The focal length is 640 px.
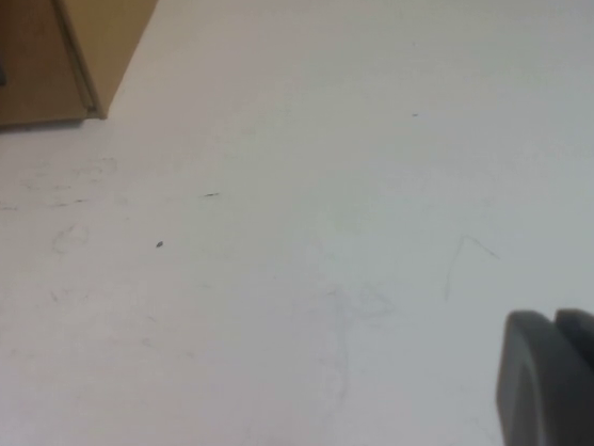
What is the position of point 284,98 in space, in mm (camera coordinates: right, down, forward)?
(-9, -91, 474)

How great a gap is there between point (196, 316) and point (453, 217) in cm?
14.9

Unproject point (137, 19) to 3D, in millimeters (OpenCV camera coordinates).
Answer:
(-140, -178, 574)

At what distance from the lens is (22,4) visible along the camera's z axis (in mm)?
417

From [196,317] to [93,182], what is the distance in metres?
0.14

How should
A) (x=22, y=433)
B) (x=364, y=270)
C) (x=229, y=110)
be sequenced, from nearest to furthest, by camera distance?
(x=22, y=433)
(x=364, y=270)
(x=229, y=110)

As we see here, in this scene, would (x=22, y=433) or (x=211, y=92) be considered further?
(x=211, y=92)

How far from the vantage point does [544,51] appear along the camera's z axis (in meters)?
0.49

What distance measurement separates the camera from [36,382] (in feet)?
0.95

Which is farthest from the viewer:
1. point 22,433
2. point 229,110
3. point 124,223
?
point 229,110

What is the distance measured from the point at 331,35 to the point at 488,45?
12.9 cm

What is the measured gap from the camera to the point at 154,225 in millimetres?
370

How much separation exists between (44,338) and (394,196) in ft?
0.66

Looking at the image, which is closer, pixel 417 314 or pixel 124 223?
pixel 417 314

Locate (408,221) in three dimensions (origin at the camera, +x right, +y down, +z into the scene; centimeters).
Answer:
(6.1, -0.1, 35.2)

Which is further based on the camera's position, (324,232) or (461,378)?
(324,232)

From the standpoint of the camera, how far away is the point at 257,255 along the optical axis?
342mm

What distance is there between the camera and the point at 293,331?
298mm

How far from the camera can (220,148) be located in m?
0.43

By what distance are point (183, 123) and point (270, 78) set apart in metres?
0.08

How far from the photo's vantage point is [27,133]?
46.4 centimetres

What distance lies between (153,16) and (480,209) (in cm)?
40.1

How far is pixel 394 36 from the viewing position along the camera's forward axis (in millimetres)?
538
